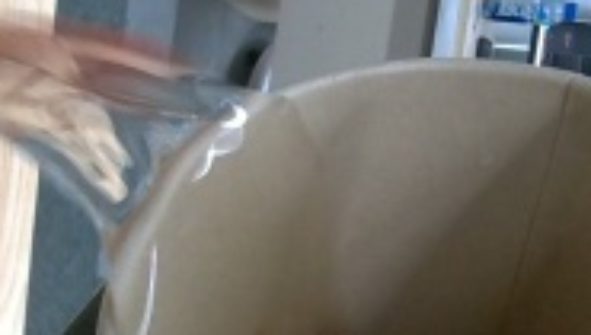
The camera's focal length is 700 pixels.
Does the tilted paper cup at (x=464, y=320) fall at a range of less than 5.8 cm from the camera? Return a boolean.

false

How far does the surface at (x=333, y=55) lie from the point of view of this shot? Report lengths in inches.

59.2

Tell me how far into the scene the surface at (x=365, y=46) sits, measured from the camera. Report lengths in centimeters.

148.0

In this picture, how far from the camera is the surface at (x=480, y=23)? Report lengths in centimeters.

155.9

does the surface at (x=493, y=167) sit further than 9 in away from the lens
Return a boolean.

false

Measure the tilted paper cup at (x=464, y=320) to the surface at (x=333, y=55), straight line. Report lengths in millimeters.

1398

